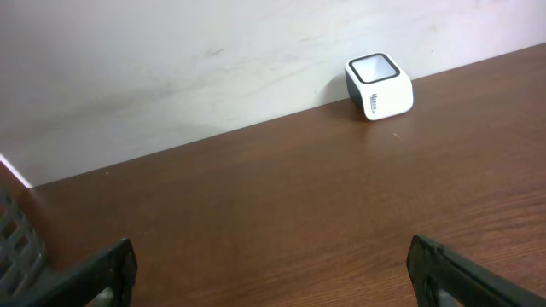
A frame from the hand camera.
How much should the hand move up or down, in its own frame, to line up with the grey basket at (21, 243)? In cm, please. Down: 16.0 centimeters
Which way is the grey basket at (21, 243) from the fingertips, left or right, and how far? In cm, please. Left: 29.1 centimeters
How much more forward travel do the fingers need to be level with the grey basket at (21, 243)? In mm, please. 168 millimeters
